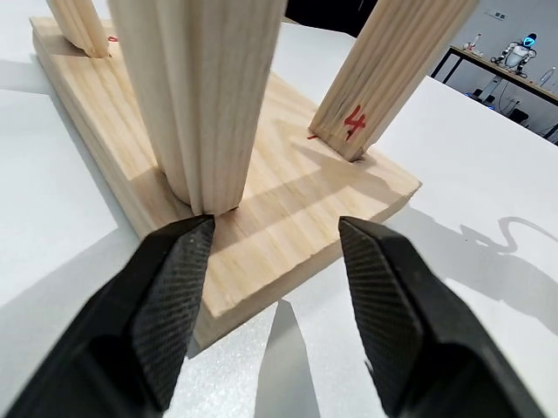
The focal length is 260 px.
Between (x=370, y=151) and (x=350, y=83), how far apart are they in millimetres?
59

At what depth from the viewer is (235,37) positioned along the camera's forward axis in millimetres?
63

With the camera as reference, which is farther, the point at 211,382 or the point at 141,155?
the point at 141,155

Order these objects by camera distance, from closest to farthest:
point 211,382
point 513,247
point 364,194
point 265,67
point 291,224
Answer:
1. point 265,67
2. point 211,382
3. point 291,224
4. point 364,194
5. point 513,247

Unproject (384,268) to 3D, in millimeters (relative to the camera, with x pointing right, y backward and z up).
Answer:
(26, -64, -13)

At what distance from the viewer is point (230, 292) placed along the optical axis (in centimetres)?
9.3

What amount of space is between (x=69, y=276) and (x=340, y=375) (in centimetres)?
11.8

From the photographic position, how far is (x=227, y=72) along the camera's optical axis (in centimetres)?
6.8

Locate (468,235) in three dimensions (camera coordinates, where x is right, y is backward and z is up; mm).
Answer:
(163, -226, -17)

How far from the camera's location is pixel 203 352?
0.100 meters

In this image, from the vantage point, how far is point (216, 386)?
0.095 m

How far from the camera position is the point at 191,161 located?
0.086 metres

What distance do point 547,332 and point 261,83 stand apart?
0.238m

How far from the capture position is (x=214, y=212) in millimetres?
108

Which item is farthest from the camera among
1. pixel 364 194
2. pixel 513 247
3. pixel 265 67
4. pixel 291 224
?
pixel 513 247

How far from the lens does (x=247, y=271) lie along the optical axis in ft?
0.329

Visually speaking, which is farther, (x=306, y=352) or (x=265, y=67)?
(x=306, y=352)

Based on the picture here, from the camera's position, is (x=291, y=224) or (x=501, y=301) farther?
(x=501, y=301)

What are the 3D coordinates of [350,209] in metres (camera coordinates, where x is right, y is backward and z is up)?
(0.040, -0.145, 0.004)

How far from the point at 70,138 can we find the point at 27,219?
0.061 metres

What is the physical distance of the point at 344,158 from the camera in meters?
0.197

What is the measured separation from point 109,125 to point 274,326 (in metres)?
0.127

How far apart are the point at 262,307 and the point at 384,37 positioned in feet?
0.539
